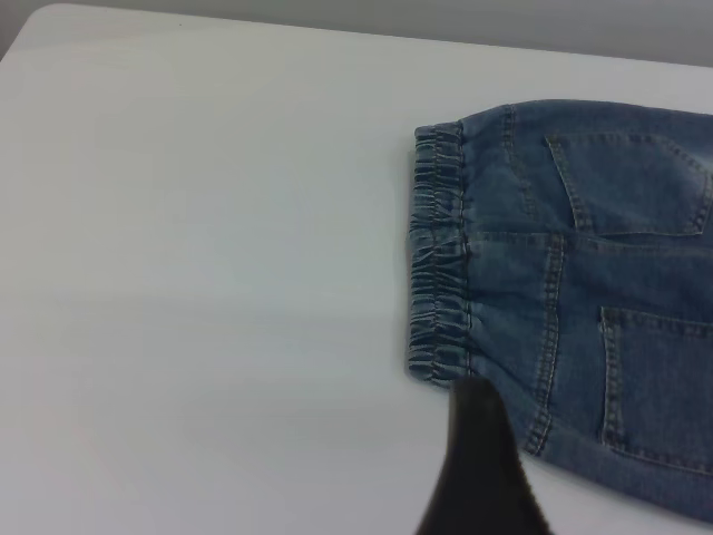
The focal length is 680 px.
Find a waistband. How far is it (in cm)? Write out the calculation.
Position in the image: (437, 256)
Opposite edges: (411, 253), (468, 253)
Size in the image = 468 - 411 = 57 px
True size ~ 4.3 cm
Distance from the camera = focal length * true size / size in the image = 680 * 4.3 / 57 = 51.3 cm
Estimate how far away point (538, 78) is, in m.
0.70
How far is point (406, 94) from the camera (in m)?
0.67
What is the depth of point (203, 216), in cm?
55.8
